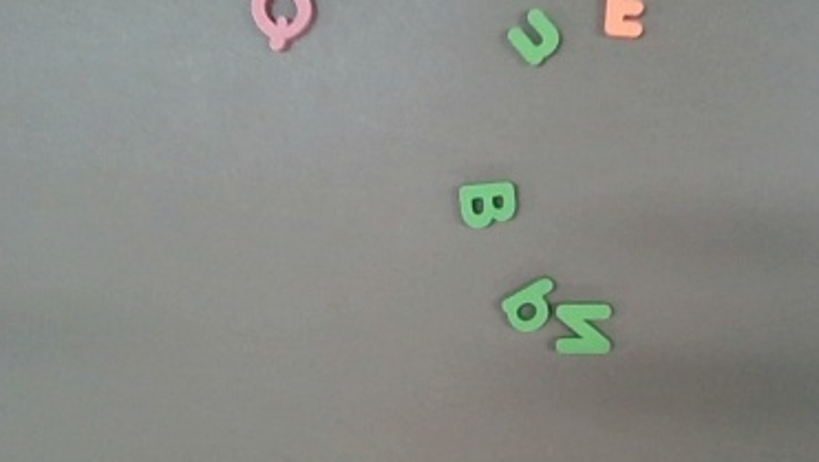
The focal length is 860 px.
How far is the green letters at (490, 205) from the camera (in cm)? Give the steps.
Physical size ≈ 3.3 cm
Opposite edges: (460, 205), (517, 205)
Size in the image = 517 - 460 = 57 px
Depth = focal length · physical size / size in the image = 860 · 3.3 / 57 = 49.8 cm
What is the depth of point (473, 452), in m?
0.527
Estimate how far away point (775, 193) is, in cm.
49.7
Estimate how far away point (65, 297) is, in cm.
51.0
